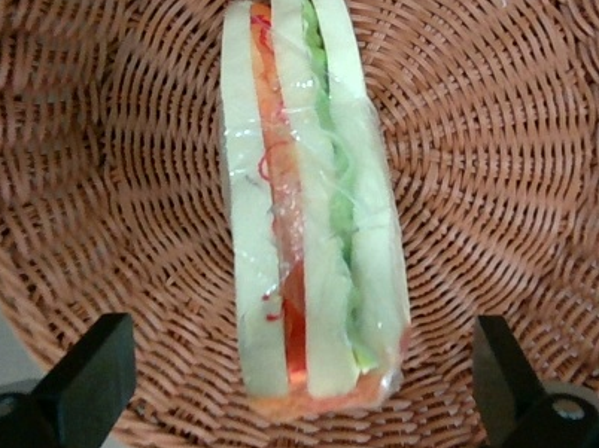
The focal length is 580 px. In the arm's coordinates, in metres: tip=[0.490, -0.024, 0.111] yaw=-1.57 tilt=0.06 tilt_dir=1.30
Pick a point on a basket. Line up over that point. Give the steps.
Basket: at (584, 72)
Spot straight below the gripper: (308, 323)
Error right in the picture ≈ 0.106 m
Error up in the picture ≈ 0.067 m
Picture right, in the arm's axes = (cos(yaw), sin(yaw)) = (cos(-1.57), sin(-1.57)) = (0.001, -1.000)
Picture up, in the arm's axes = (-sin(yaw), cos(yaw)) = (1.000, 0.001)
Move = error right × picture right + error up × picture up = 0.106 × (0.001, -1.000) + 0.067 × (1.000, 0.001) = (0.067, -0.106) m
New position = tip + move = (0.490, -0.024) + (0.067, -0.106) = (0.557, -0.130) m
Distance to move = √(0.067² + (-0.106)²) = 0.125 m
Lined up already (within 0.02 m)? 0.125 ≥ 0.02, so no
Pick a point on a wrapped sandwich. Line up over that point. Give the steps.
Wrapped sandwich: at (309, 237)
Spot straight below the gripper: (308, 323)
Error right in the picture ≈ 0.000 m
Error up in the picture ≈ 0.024 m
Picture right, in the arm's axes = (cos(yaw), sin(yaw)) = (cos(-1.57), sin(-1.57)) = (0.001, -1.000)
Picture up, in the arm's axes = (-sin(yaw), cos(yaw)) = (1.000, 0.001)
Move = error right × picture right + error up × picture up = 0.000 × (0.001, -1.000) + 0.024 × (1.000, 0.001) = (0.024, 0.000) m
New position = tip + move = (0.490, -0.024) + (0.024, 0.000) = (0.514, -0.024) m
Distance to move = √(0.024² + 0.000²) = 0.024 m
Lined up already (within 0.02 m)? 0.024 ≥ 0.02, so no
